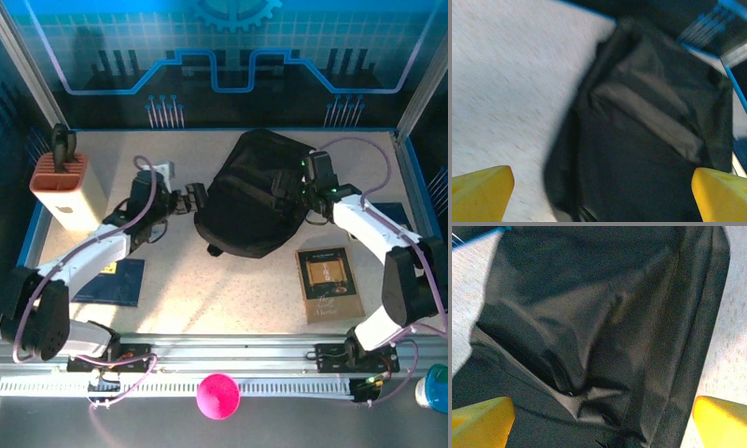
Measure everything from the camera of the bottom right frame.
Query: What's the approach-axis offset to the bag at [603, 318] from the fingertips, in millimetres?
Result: 80
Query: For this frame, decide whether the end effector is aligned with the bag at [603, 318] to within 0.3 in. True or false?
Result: False
